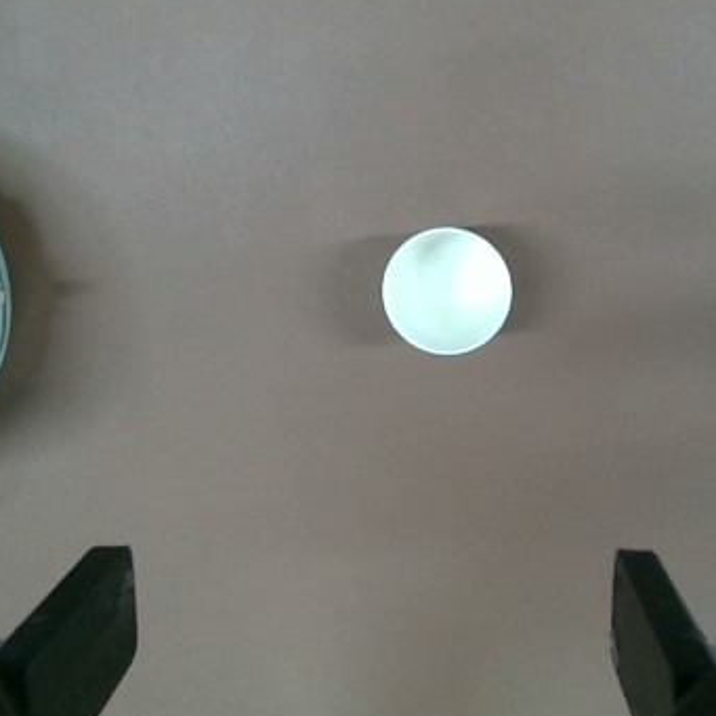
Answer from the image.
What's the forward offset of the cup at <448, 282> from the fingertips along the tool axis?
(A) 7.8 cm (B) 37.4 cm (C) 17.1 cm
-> (B) 37.4 cm
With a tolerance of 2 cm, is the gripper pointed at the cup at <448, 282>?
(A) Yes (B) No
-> (B) No
